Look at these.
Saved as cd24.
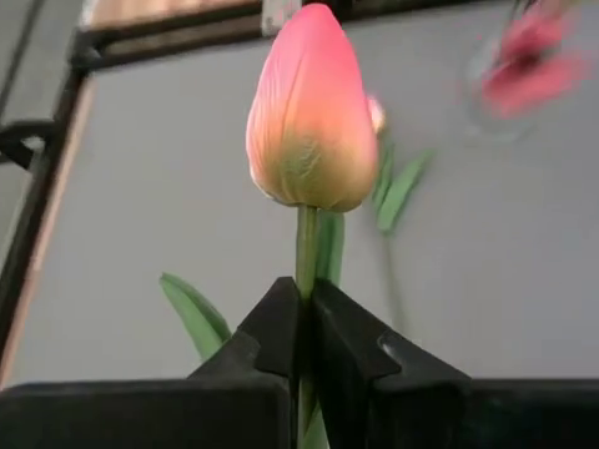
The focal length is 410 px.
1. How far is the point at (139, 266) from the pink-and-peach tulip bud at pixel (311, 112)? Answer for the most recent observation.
approximately 0.386 m
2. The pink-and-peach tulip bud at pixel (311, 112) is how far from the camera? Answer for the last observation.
approximately 0.092 m
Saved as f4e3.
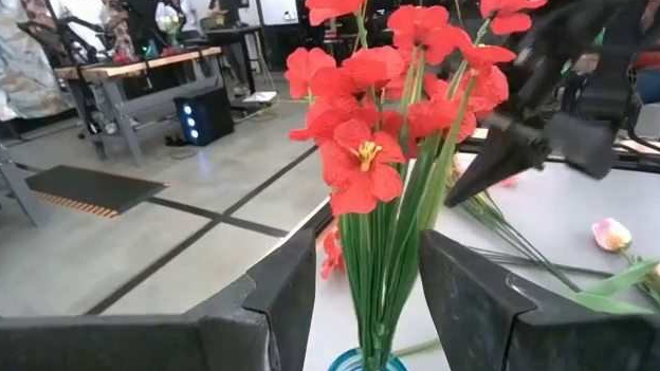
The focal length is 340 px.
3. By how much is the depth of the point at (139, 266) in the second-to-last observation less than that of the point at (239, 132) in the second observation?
3.246 m
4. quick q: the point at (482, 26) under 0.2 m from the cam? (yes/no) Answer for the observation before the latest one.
no
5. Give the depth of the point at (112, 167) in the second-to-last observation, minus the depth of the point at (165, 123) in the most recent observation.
-2.838 m
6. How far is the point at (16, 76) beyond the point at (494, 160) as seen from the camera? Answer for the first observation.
approximately 1.581 m
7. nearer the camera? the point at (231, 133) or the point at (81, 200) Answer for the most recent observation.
the point at (81, 200)
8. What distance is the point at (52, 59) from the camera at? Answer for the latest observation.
approximately 3.074 m
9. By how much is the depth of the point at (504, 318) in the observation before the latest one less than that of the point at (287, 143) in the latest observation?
2.935 m
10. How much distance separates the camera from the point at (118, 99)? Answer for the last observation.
approximately 2.837 m
